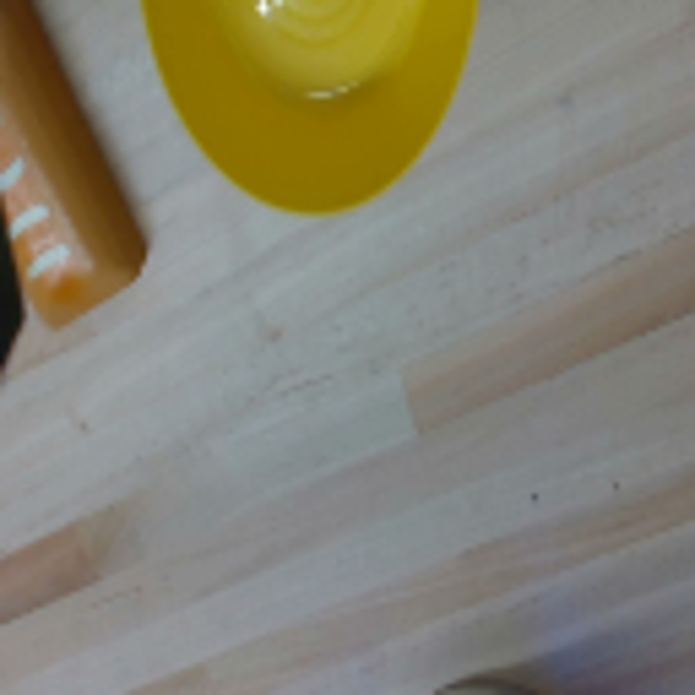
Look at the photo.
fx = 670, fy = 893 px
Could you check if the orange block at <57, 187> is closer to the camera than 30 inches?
Yes
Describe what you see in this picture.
A yellow bowl and a long orange object with white stripes are partly in view on a pale wooden surface, with much of the surface empty.
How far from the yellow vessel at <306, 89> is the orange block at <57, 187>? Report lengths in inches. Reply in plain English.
That's roughly 4.3 inches.
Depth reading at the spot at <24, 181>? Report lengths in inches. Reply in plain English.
Roughly 11.2 inches from the viewpoint.
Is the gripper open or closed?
I can't tell, because the gripper's jaws aren't clearly visible in the photo.
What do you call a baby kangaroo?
A baby kangaroo is called a joey.
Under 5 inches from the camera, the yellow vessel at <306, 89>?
No
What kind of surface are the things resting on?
They are on a light wooden surface made of joined strips.
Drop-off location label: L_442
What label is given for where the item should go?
L_442
